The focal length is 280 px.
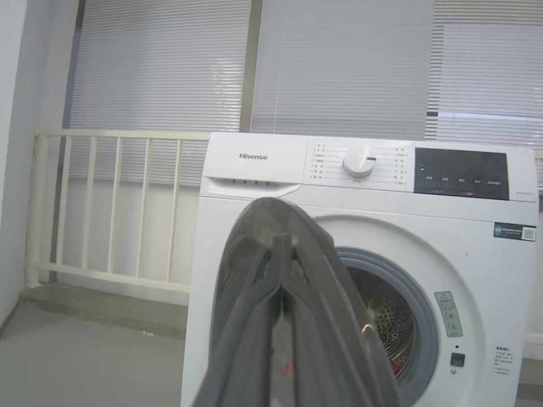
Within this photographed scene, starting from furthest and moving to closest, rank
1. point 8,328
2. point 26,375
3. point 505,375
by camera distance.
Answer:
point 8,328 > point 26,375 > point 505,375

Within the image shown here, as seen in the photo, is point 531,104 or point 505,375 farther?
point 531,104

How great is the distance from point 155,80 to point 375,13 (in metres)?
0.999

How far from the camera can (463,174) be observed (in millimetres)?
435

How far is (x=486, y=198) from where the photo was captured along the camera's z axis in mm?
422

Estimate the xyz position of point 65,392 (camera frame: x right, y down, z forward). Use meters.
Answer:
(-0.657, 0.602, 0.864)

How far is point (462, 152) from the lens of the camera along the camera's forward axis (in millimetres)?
444

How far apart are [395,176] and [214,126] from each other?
0.936 metres

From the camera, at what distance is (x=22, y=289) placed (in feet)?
4.047

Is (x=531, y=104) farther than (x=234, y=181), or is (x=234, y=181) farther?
(x=531, y=104)

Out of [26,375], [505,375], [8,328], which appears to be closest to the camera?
[505,375]

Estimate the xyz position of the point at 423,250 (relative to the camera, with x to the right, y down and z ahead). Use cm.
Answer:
(25.4, 7.8, 44.9)

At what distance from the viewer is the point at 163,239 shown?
46.72 inches

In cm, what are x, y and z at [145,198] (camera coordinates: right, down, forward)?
(-53.7, -2.2, 118.5)

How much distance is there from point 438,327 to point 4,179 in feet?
4.814

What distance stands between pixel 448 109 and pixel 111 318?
163.5 centimetres

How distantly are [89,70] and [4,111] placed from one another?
0.440 meters

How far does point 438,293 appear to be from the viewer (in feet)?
1.489

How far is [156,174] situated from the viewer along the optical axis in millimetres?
1184

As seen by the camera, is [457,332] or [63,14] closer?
[457,332]

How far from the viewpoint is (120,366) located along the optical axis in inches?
38.71

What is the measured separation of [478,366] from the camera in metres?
0.434

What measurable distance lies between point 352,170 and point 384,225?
106 millimetres
